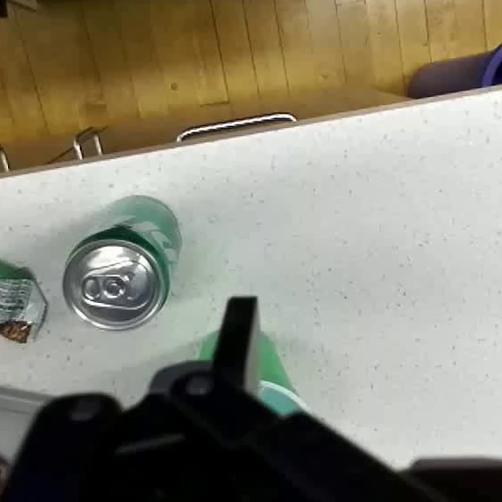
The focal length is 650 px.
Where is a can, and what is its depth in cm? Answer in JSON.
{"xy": [123, 260], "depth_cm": 34.6}
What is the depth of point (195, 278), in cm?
46.1
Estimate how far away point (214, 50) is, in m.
1.23
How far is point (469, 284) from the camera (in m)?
0.49
